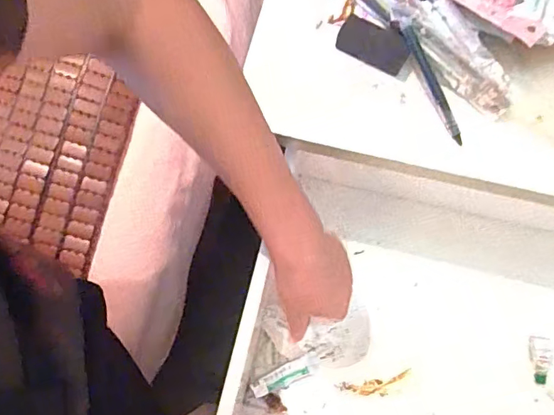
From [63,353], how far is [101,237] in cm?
20.8

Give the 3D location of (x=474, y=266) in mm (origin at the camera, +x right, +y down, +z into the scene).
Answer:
(235, 71, 606)

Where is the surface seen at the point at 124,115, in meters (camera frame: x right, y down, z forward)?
(-0.166, -0.100, 0.540)

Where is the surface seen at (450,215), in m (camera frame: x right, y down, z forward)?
(0.210, 0.009, 0.614)

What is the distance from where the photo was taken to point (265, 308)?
56.4 cm

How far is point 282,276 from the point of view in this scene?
401 millimetres

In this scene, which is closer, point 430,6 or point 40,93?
point 430,6

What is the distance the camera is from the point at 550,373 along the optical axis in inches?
22.30

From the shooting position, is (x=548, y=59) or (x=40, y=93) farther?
(x=40, y=93)

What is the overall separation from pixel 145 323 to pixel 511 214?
1.494ft

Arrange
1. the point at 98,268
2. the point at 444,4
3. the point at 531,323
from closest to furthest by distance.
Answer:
the point at 444,4, the point at 98,268, the point at 531,323

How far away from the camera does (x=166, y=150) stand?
0.564 m

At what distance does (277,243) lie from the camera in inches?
15.74

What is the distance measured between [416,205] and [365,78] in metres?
0.210

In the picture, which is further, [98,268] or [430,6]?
[98,268]

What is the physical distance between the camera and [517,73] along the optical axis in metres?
0.454

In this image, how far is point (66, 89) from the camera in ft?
1.775

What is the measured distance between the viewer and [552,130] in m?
0.448

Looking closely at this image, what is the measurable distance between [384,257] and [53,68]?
1.421ft

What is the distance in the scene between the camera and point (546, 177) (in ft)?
1.446

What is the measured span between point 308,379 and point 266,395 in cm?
4.9

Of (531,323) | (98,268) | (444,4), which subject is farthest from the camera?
(531,323)

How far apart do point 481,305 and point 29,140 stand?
0.544 meters
